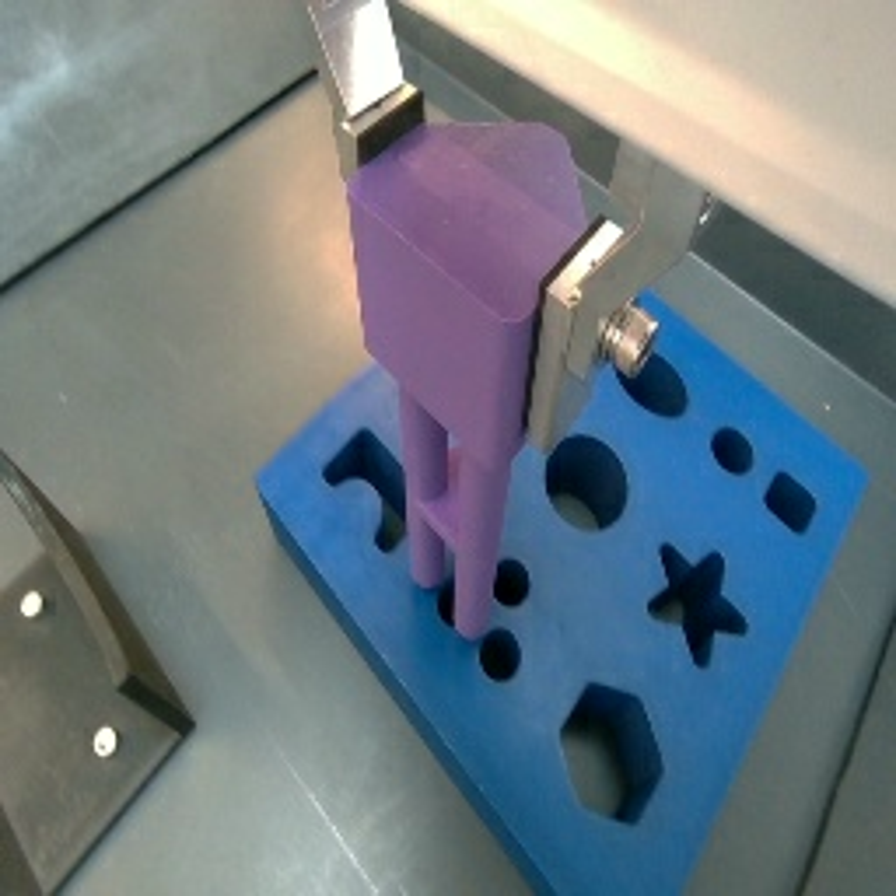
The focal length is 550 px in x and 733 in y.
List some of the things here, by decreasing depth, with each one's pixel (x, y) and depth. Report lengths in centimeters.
- black metal bracket: [89, 712], 27.8 cm
- blue shape sorting board: [659, 575], 26.4 cm

